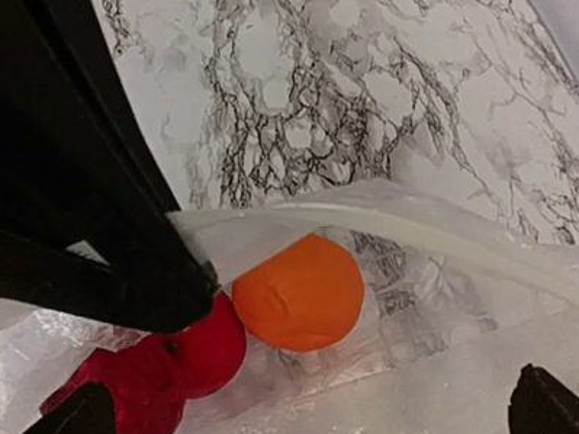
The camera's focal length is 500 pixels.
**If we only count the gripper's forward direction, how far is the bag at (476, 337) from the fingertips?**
It's 19.5cm.

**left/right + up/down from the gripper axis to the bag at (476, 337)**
The gripper should go 13.2cm to the right and 19.0cm down.

